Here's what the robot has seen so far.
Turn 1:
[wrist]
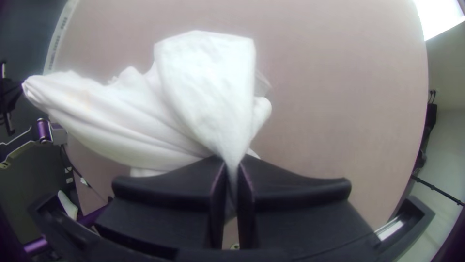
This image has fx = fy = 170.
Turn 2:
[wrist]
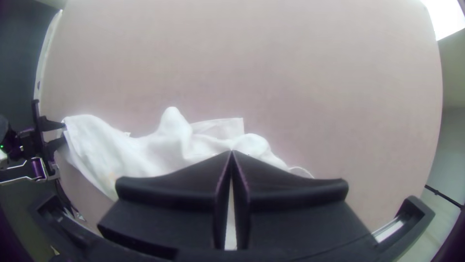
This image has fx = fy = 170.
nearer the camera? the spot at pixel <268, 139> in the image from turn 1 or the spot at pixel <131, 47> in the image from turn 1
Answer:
spot at pixel <268, 139> in the image from turn 1
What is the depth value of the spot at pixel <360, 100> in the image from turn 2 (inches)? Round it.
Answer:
6
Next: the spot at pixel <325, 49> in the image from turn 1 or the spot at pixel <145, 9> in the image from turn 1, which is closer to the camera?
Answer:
spot at pixel <325, 49> in the image from turn 1
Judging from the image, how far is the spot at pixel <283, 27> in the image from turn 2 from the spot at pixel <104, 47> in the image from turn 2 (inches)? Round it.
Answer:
12
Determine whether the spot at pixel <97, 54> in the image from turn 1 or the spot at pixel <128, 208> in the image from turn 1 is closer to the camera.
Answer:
spot at pixel <128, 208> in the image from turn 1
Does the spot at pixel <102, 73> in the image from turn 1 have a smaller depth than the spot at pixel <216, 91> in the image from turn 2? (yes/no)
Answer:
No
